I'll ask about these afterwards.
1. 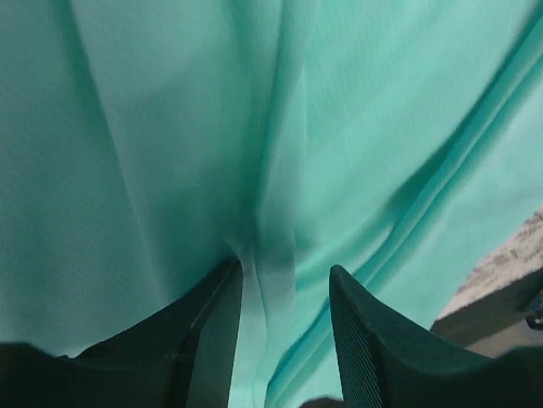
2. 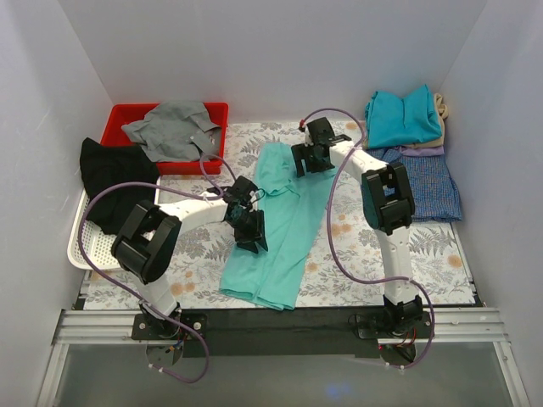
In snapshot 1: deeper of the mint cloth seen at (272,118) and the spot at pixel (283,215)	spot at pixel (283,215)
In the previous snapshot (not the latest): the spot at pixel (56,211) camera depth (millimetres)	106
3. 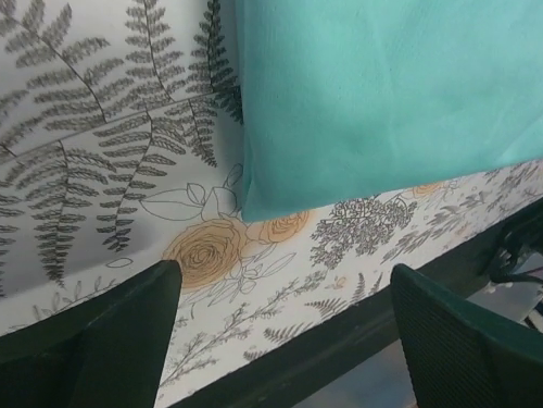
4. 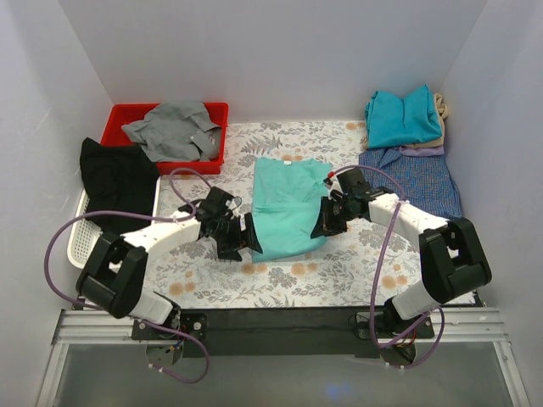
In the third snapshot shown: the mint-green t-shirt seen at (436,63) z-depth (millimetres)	139
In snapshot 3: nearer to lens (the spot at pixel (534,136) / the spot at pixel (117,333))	spot at pixel (117,333)
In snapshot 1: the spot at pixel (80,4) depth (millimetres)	78
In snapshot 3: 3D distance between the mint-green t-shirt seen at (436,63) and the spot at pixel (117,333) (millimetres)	124
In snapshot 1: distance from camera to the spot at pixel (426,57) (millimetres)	125
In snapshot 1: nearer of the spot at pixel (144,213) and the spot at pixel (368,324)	spot at pixel (368,324)
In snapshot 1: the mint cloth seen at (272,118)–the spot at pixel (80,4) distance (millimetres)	51
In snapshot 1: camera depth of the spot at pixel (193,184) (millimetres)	118
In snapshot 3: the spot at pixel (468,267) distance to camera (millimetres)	404
